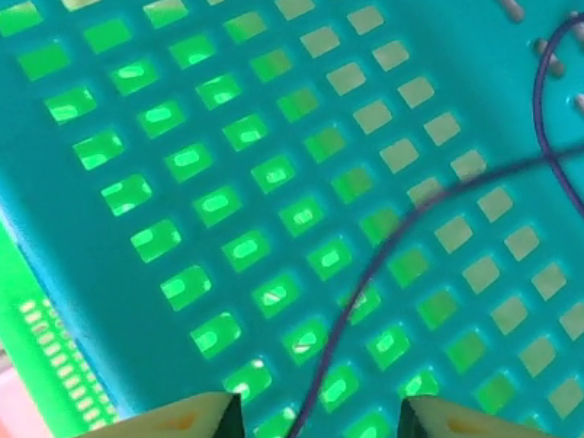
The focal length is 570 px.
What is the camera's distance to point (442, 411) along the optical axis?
82 millimetres

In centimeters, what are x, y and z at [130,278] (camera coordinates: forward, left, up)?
(10.3, 2.9, -1.1)

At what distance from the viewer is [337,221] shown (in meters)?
0.117

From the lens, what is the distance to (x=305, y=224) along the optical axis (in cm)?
11.5

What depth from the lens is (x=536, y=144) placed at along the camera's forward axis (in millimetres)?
126

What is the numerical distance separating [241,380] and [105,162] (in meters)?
0.048

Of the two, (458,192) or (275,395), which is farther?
(458,192)

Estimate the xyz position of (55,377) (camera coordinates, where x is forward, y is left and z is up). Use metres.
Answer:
(0.326, 0.133, -0.089)

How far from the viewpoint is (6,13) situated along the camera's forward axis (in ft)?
0.365

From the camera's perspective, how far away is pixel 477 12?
0.126m

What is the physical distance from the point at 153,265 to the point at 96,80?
1.52 inches

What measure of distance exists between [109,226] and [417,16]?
8.2 centimetres

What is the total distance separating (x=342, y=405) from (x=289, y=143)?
53mm

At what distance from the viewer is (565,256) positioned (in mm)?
124

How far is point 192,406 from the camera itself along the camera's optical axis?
8.4 centimetres

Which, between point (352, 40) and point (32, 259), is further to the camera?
point (352, 40)
